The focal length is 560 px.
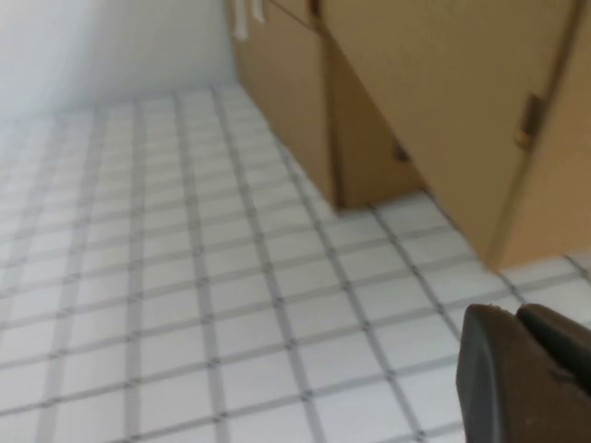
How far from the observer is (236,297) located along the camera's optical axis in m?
0.352

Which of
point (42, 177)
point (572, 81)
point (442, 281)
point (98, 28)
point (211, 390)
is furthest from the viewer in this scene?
point (98, 28)

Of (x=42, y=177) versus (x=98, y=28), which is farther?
(x=98, y=28)

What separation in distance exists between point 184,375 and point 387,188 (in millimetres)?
201

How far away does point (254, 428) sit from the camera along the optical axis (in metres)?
0.270

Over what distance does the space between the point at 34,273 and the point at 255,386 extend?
20.1cm

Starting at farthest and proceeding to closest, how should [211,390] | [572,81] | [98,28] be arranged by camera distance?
1. [98,28]
2. [211,390]
3. [572,81]

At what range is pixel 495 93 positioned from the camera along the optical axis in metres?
0.185

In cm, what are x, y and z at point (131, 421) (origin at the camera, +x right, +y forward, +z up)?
(-8.3, 28.3, -9.7)

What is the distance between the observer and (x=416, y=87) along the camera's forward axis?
0.237 meters

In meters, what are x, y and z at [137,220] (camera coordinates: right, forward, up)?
(-0.126, 0.443, 0.005)

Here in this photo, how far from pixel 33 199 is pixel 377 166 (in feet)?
0.978

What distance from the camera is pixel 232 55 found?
0.641 m

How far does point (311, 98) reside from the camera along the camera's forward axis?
388mm

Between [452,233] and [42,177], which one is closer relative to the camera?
[452,233]

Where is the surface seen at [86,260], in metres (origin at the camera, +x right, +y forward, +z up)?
(-0.151, 0.404, -0.025)

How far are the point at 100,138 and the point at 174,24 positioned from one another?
0.486 ft

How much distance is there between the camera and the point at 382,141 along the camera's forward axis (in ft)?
1.286

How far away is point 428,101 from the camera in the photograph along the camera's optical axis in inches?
9.01

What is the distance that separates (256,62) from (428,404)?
14.65 inches

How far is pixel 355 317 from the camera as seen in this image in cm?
32.4

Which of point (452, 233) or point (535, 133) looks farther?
point (452, 233)

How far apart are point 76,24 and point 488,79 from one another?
0.524 meters
